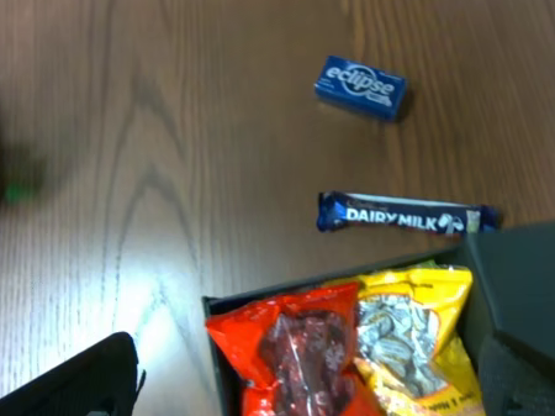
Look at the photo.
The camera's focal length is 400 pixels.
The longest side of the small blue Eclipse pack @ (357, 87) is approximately 3.0 inches.
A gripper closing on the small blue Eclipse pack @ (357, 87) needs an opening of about 1.6 inches.
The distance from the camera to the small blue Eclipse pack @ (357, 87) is 14.2 inches.
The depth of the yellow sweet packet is 10.9 inches.
